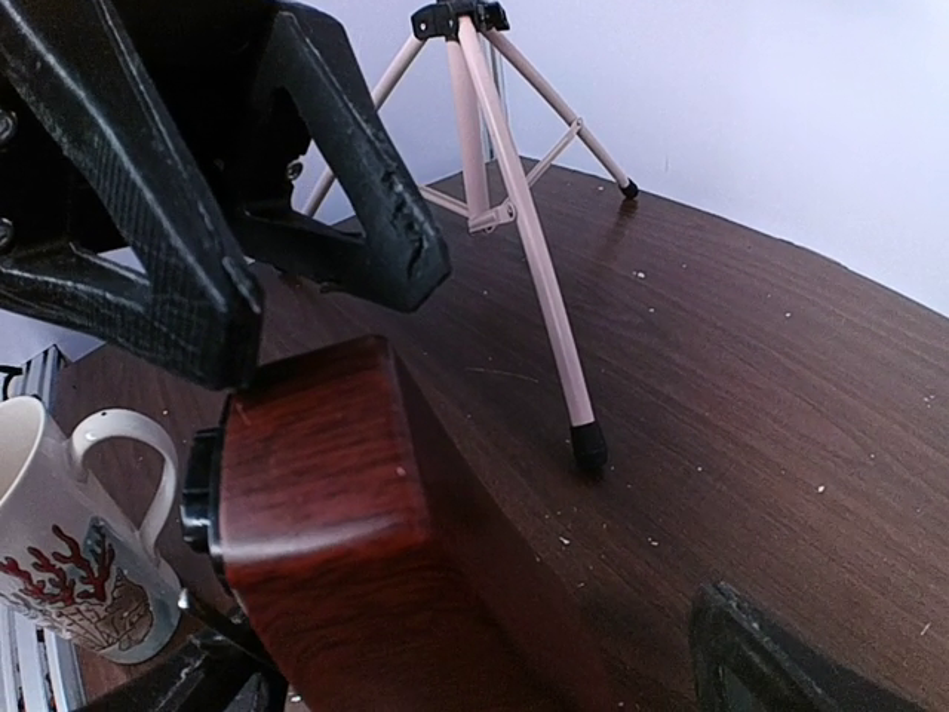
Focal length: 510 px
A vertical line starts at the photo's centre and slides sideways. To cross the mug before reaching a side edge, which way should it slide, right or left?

left

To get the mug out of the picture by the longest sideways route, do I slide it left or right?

right

